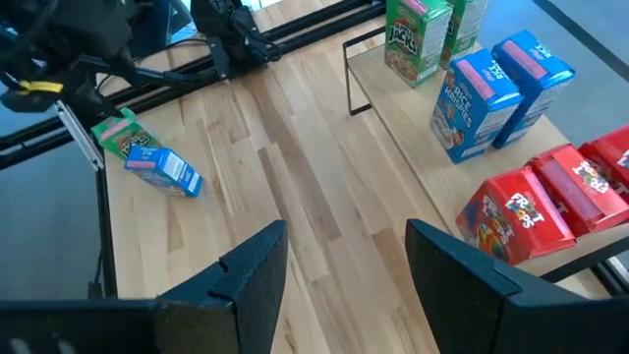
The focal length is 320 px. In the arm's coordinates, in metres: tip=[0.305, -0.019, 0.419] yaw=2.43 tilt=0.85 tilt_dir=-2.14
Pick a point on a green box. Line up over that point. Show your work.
Green box: pixel (418, 18)
Going straight down, the gripper lands at: (372, 318)
Error right in the picture ≈ 0.082 m
Error up in the picture ≈ 0.312 m
Picture right, in the arm's axes = (cos(yaw), sin(yaw)) = (cos(2.43), sin(2.43)) = (-0.757, 0.653)
Picture up, in the arm's axes = (-sin(yaw), cos(yaw)) = (-0.653, -0.757)
Move = error right × picture right + error up × picture up = 0.082 × (-0.757, 0.653) + 0.312 × (-0.653, -0.757) = (-0.266, -0.183) m
Target = tip + move = (0.305, -0.019) + (-0.266, -0.183) = (0.039, -0.202) m
Distance to move = √((-0.266)² + (-0.183)²) = 0.323 m
Lined up to begin with (within 0.02 m)? 0.323 ≥ 0.02, so no
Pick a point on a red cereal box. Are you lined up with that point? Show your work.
Red cereal box: pixel (593, 207)
Going straight down, the gripper lands at: (372, 318)
Error right in the picture ≈ 0.183 m
Error up in the picture ≈ 0.062 m
Picture right, in the arm's axes = (cos(yaw), sin(yaw)) = (cos(2.43), sin(2.43)) = (-0.757, 0.653)
Picture up, in the arm's axes = (-sin(yaw), cos(yaw)) = (-0.653, -0.757)
Move = error right × picture right + error up × picture up = 0.183 × (-0.757, 0.653) + 0.062 × (-0.653, -0.757) = (-0.179, 0.073) m
Target = tip + move = (0.305, -0.019) + (-0.179, 0.073) = (0.126, 0.054) m
Distance to move = √((-0.179)² + 0.073²) = 0.193 m
Lined up (within 0.02 m)? 0.193 ≥ 0.02, so no
